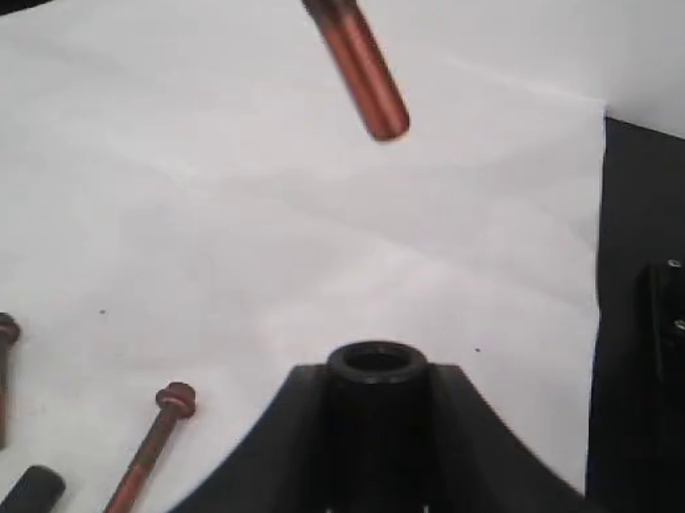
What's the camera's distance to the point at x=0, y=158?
roughly 455 mm

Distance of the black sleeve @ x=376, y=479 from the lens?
roughly 107 mm

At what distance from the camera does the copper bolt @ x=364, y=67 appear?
roughly 106 mm

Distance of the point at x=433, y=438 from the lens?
roughly 102 mm

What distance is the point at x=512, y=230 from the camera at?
roughly 484 mm

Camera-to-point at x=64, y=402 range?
roughly 315 mm

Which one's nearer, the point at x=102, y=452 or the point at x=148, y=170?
the point at x=102, y=452

